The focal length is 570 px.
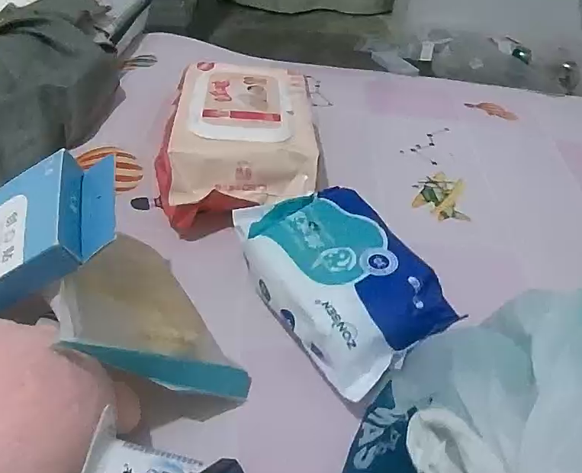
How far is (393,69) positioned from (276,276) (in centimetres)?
164.1

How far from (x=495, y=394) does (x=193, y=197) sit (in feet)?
0.788

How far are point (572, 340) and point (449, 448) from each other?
65mm

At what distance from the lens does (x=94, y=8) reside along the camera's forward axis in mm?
540

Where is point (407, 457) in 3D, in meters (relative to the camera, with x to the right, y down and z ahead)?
(0.047, 0.092, 0.222)

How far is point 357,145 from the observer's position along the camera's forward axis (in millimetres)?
506

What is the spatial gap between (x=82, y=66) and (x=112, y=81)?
0.122ft

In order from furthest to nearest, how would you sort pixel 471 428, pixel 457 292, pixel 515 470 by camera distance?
pixel 457 292
pixel 471 428
pixel 515 470

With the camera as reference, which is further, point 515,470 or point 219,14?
point 219,14

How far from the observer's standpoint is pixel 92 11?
534 mm

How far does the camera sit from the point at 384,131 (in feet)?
1.739

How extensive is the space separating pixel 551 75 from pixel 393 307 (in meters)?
1.737

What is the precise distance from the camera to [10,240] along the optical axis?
0.851 ft

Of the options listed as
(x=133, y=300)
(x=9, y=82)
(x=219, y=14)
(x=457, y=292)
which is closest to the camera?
(x=133, y=300)

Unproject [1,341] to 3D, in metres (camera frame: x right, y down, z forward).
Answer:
(-0.123, 0.037, 0.214)

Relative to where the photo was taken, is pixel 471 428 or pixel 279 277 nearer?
pixel 471 428

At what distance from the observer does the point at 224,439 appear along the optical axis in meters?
0.275

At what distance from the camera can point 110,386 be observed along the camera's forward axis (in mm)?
235

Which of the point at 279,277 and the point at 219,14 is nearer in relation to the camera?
the point at 279,277

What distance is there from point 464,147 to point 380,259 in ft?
0.831

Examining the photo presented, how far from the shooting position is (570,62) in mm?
1772

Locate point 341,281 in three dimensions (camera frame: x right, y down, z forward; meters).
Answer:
(0.027, 0.024, 0.303)

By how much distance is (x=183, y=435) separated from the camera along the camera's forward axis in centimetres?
27.3
